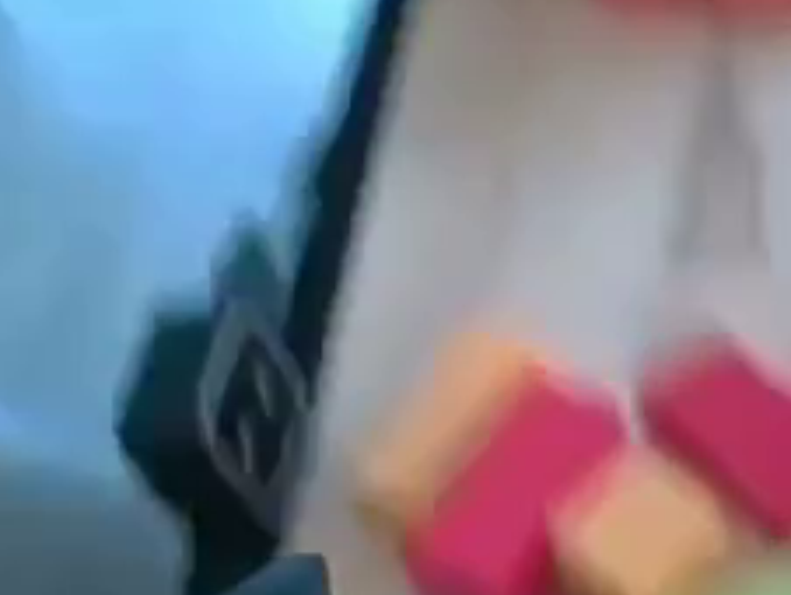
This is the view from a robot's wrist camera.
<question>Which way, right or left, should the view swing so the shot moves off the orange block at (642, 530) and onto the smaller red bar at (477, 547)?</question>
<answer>left</answer>
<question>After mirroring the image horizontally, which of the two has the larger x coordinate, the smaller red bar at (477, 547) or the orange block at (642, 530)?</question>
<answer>the smaller red bar</answer>
